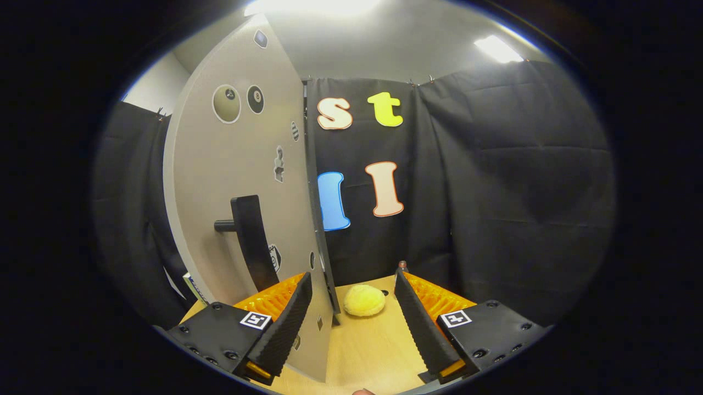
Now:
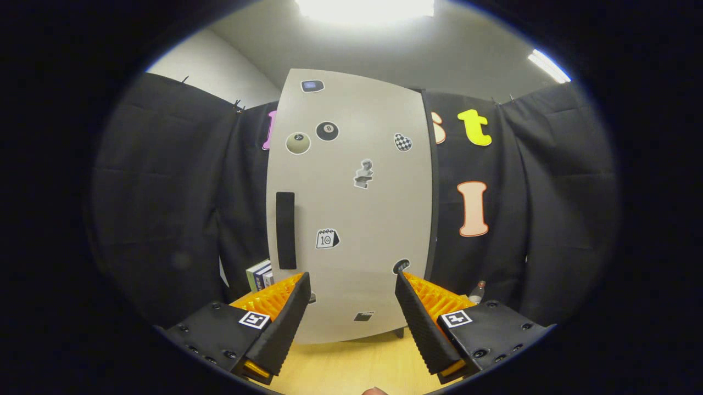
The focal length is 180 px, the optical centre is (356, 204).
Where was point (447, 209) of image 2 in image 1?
[358, 192]
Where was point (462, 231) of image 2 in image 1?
[376, 212]
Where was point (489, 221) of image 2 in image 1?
[404, 199]
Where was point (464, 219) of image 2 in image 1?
[376, 200]
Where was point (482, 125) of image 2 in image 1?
[394, 106]
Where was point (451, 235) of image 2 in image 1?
[365, 217]
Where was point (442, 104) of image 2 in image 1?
[352, 89]
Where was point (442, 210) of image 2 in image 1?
[350, 194]
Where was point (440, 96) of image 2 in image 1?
[352, 81]
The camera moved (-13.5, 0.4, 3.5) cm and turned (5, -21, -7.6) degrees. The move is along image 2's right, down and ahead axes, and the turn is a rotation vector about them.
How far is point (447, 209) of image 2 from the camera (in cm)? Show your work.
In image 1: (358, 192)
Lens distortion: too large to triangulate
Depth ≈ 87.8 cm
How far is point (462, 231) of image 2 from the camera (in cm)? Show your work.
In image 1: (376, 212)
Lens distortion: too large to triangulate
Depth ≈ 84.9 cm
